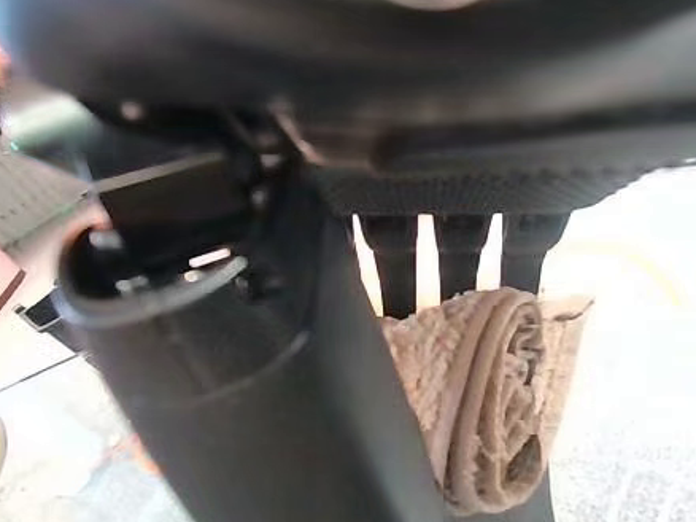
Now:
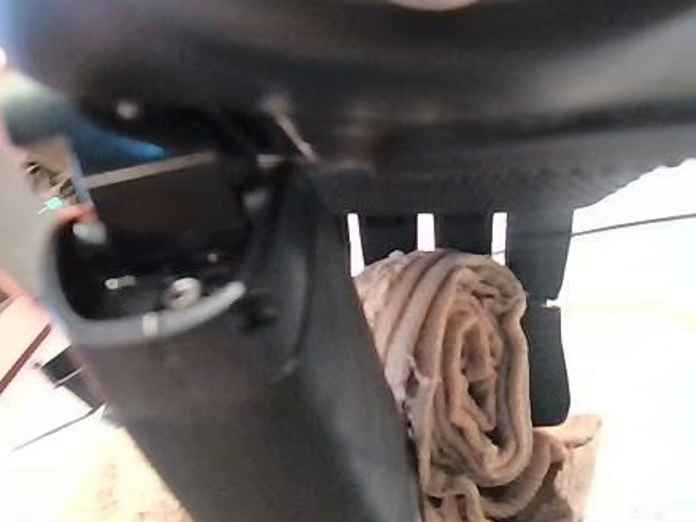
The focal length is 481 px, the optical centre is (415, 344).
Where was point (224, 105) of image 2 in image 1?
on the gripper
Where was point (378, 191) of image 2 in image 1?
on the gripper
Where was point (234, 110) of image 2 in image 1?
on the gripper
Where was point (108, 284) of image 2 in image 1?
on the gripper
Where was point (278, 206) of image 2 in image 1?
on the gripper
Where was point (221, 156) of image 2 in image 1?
on the gripper
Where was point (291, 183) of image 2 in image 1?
on the gripper
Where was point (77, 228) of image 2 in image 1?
on the gripper
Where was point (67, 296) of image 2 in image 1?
on the gripper
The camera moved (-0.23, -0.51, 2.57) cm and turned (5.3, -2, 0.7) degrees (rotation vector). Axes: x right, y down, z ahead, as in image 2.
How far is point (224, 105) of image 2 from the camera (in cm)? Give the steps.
In image 1: it moves with the camera, so can't triangulate
Depth by eye ≈ 5.1 cm
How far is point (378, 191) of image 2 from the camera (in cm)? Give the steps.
In image 1: it moves with the camera, so can't triangulate
Depth by eye ≈ 7.3 cm
